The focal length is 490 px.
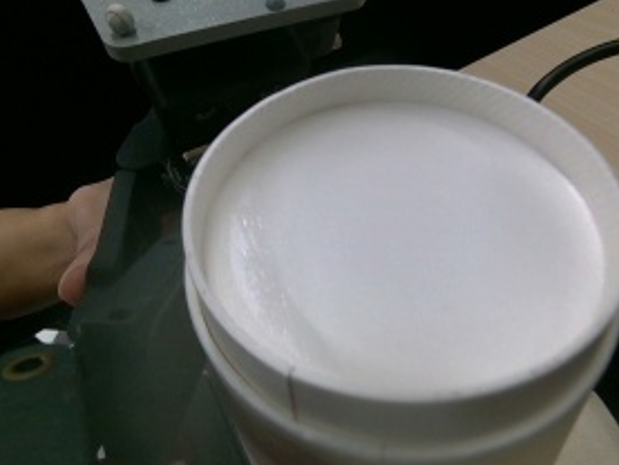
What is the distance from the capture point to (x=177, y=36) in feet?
0.332

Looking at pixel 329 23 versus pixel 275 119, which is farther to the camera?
pixel 329 23

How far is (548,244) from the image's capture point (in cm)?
6.7

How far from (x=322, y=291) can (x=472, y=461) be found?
1.07 inches

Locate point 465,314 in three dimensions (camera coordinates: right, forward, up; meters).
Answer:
(0.020, 0.061, -0.010)

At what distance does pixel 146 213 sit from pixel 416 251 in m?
0.104

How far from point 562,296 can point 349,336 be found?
2.9 centimetres

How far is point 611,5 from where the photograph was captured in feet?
1.564

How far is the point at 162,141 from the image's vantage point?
151mm

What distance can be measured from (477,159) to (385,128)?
1.6cm

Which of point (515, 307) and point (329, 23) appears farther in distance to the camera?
point (329, 23)

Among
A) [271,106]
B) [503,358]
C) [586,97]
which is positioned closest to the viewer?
[503,358]

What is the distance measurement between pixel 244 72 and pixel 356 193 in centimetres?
6.0

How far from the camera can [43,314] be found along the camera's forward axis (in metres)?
0.412

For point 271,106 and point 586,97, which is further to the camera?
point 586,97

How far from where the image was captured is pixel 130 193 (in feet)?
0.470

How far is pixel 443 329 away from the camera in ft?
0.198

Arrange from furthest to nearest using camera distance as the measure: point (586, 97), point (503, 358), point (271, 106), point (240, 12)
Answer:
point (586, 97)
point (240, 12)
point (271, 106)
point (503, 358)

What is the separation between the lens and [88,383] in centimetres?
6.3

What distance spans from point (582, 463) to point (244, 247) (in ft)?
0.694

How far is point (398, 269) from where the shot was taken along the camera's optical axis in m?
0.067

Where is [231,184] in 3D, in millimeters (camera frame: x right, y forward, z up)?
(-12, 76, 7)

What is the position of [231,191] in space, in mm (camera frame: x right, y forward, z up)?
(-12, 75, 6)
